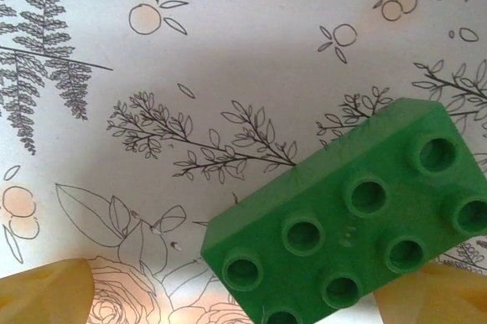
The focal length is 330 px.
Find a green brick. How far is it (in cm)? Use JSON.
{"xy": [353, 224], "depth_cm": 7.4}
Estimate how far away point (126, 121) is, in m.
0.092
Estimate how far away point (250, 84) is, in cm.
8.8
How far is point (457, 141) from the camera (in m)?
0.066
